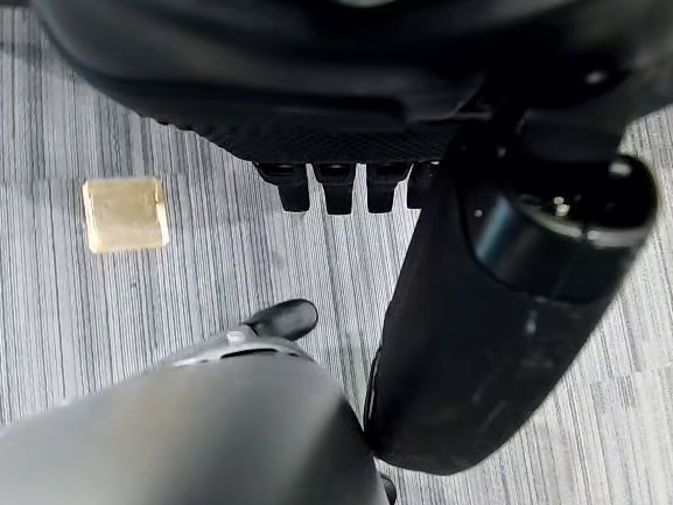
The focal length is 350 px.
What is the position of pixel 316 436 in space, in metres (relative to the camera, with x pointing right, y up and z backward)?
(-0.005, -0.051, -0.098)

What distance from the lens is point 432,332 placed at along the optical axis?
6.2cm

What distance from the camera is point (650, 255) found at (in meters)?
0.73

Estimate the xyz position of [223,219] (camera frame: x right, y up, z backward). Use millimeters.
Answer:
(-188, 54, -611)

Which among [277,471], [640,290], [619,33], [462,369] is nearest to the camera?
[619,33]

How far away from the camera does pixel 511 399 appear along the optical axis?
6.2cm

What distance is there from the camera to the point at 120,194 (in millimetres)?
593

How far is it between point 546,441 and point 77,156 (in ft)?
3.13

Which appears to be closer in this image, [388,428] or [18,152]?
[388,428]

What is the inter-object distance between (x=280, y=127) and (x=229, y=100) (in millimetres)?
11

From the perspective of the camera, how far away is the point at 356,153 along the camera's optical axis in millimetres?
76

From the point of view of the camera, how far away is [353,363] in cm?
60.7

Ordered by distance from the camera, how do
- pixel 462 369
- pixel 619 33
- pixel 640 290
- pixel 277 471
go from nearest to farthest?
pixel 619 33
pixel 462 369
pixel 277 471
pixel 640 290

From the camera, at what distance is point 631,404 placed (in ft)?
2.19

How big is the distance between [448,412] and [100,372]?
0.64 m

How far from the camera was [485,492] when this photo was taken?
605mm

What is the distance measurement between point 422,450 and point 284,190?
0.349 ft

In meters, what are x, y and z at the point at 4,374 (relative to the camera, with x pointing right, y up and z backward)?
(-0.486, -0.180, -0.546)

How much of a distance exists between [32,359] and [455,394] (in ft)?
2.27

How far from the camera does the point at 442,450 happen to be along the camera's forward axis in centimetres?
7.5

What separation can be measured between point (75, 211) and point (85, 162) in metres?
0.08

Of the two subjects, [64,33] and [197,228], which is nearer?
[64,33]

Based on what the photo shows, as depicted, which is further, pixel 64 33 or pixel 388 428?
pixel 388 428
